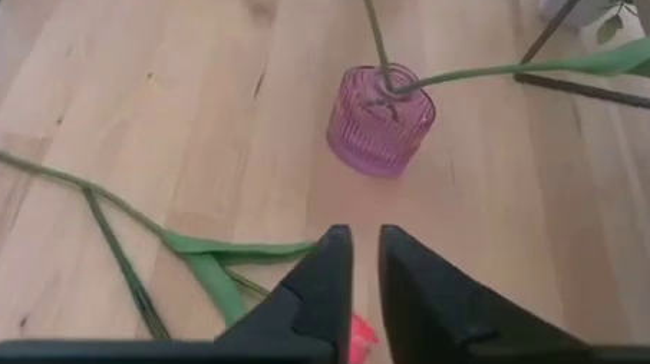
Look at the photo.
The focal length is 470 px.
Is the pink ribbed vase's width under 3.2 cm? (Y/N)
N

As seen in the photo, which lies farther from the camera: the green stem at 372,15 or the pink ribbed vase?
The green stem

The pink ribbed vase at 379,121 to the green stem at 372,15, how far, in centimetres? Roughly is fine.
17 cm

